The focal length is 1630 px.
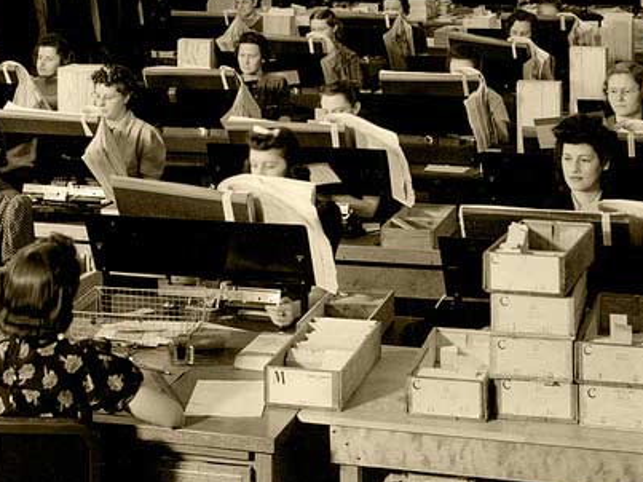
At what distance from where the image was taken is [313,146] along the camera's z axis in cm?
658

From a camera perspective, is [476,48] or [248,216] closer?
[248,216]

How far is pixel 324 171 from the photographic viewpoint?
6269 millimetres

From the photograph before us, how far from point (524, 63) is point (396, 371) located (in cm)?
594

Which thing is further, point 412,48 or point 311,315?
point 412,48

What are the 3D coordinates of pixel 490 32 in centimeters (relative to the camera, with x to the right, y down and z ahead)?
(128, -158, 1232)

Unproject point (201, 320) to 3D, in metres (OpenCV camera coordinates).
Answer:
(-0.34, 0.22, 4.64)

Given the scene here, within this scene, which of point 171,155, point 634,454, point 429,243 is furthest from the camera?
point 171,155

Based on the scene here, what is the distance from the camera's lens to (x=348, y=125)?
6627 millimetres

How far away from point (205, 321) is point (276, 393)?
804 millimetres

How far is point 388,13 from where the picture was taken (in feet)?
41.1

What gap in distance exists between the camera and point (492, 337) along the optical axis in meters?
3.82

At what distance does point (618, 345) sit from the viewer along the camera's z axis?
373 centimetres

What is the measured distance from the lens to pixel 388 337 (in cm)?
495

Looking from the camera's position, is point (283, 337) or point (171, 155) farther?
point (171, 155)

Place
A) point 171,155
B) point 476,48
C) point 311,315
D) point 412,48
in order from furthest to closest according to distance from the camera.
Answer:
point 412,48 → point 476,48 → point 171,155 → point 311,315

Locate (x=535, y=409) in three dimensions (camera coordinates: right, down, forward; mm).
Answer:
(492, 387, 3797)

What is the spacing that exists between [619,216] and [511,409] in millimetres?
738

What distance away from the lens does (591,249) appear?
409 centimetres

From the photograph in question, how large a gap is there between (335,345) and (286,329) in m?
0.49

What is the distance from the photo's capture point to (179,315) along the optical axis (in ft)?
15.5

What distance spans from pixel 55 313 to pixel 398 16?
355 inches

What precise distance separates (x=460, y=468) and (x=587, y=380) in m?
0.35
